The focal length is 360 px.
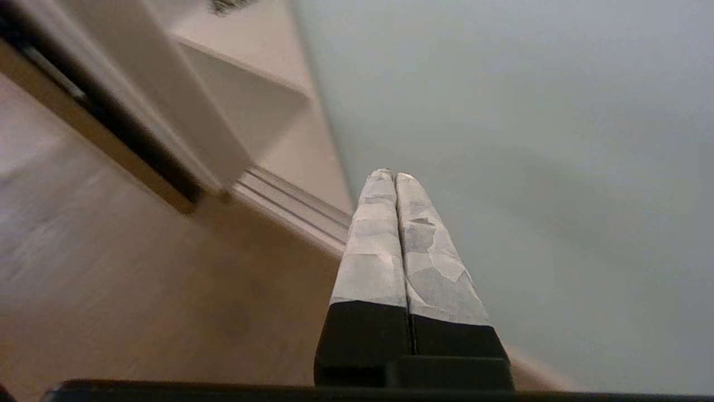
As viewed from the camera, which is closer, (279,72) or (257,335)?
(279,72)

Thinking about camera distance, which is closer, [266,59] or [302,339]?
[266,59]

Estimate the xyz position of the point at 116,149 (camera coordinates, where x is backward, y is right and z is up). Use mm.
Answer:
(-833, -569, 125)

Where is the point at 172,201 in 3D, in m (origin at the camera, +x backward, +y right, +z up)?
(-1.050, -0.550, 0.003)

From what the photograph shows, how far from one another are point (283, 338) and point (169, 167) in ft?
1.991

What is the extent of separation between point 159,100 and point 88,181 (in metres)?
0.720

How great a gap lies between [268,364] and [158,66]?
2.401 feet

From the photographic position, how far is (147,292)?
103.0 cm

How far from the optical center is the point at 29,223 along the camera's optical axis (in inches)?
46.95

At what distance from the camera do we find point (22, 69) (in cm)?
63.1

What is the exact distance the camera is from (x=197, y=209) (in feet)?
3.736

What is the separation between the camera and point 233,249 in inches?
41.84

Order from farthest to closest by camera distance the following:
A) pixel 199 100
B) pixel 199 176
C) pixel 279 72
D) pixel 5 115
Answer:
pixel 5 115
pixel 199 176
pixel 199 100
pixel 279 72

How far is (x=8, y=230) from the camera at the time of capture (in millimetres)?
1193

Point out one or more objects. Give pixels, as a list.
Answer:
- door panel (530, 140)

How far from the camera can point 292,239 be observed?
1.055 m

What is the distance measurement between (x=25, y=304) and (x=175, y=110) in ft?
2.688

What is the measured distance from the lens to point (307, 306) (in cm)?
96.3
